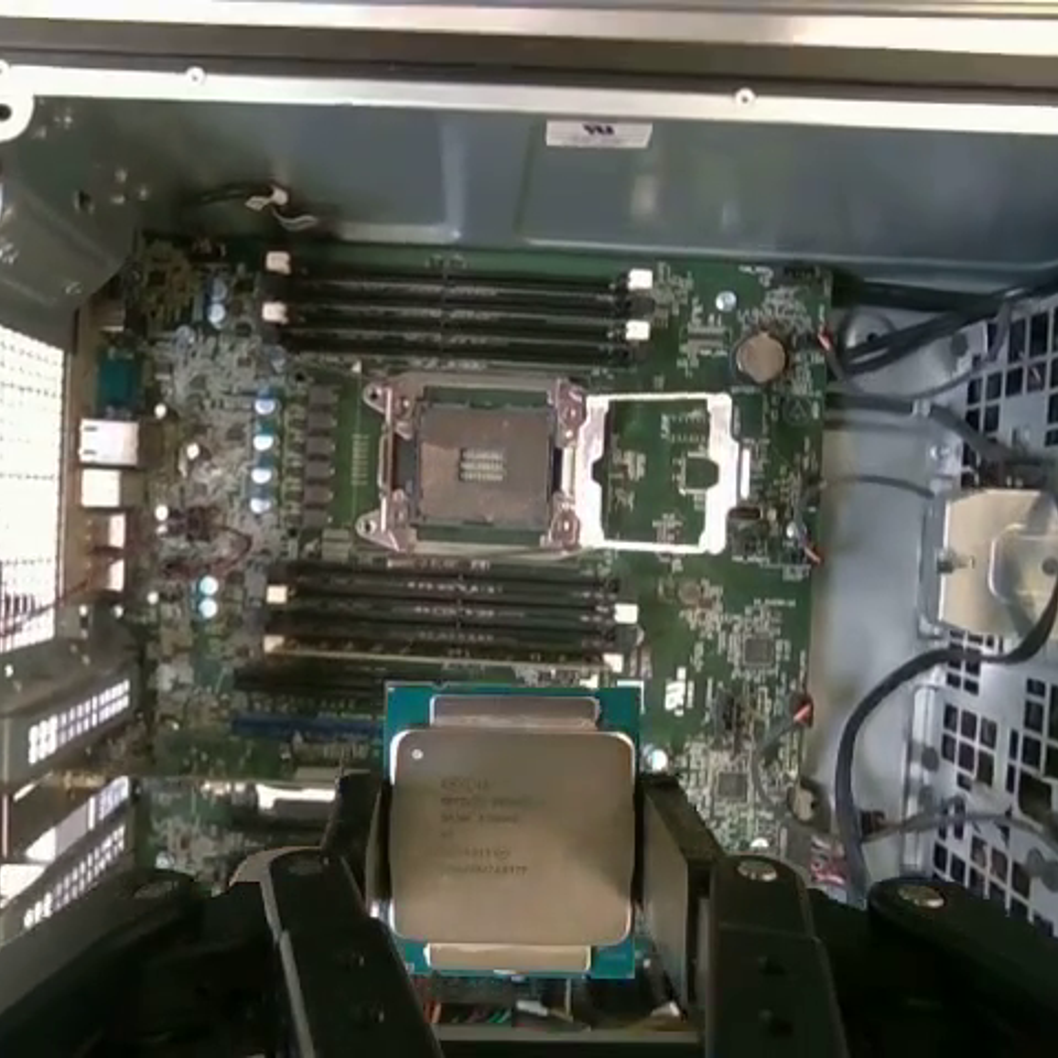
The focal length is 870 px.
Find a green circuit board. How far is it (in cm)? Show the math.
Pixel: (708, 452)
Edge pixels: (142, 556), (810, 575)
Apparent span = sqrt((810 - 142)^2 + (575 - 556)^2) = 668 px
Physical span: about 28.5 cm
Distance = focal length * physical span / apparent span = 870 * 28.5 / 668 = 37.1 cm
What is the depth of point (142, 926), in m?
0.096
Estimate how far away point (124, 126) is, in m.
0.254
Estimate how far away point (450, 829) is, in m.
0.152
